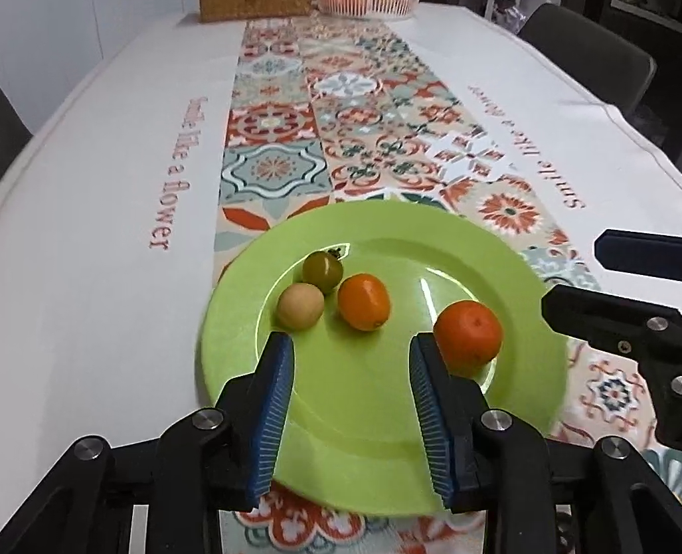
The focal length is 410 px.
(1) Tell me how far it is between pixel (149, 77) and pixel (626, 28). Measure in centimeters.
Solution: It's about 217.0 centimeters.
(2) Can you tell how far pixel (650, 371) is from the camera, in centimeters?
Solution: Looks like 8.4 centimeters.
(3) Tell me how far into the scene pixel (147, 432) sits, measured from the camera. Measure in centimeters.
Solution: Estimated at 20.0 centimeters.
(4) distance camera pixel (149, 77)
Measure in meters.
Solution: 0.526 meters.
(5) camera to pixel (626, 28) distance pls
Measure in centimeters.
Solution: About 140.3 centimeters.
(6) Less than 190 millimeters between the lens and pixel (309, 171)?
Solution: no
